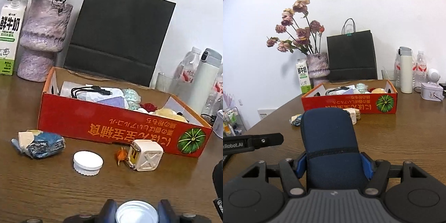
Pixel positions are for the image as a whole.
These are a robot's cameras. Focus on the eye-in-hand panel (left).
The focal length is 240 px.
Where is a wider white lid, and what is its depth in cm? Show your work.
Location: (88, 163)
Opposite edges: (72, 160), (102, 166)
Apparent size = √((102 - 72)² + (166 - 160)²) = 31 px
True size ≈ 4.1 cm
Depth = focal length · true size / apparent size = 240 · 4.1 / 31 = 31.7 cm
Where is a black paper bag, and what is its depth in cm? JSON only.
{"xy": [120, 34], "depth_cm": 60.4}
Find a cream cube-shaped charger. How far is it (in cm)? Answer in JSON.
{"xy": [145, 154], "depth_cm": 35.5}
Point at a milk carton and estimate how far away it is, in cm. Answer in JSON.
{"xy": [8, 35], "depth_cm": 54.8}
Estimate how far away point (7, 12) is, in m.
0.513
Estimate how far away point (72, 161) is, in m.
0.335
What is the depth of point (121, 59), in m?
0.634
